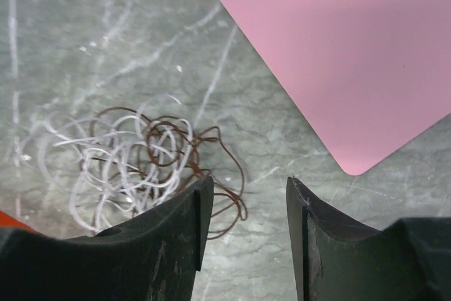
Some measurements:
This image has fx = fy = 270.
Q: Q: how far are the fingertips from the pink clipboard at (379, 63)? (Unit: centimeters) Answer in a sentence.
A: From the fingertips, the distance to the pink clipboard at (379, 63) comes to 15.8 cm.
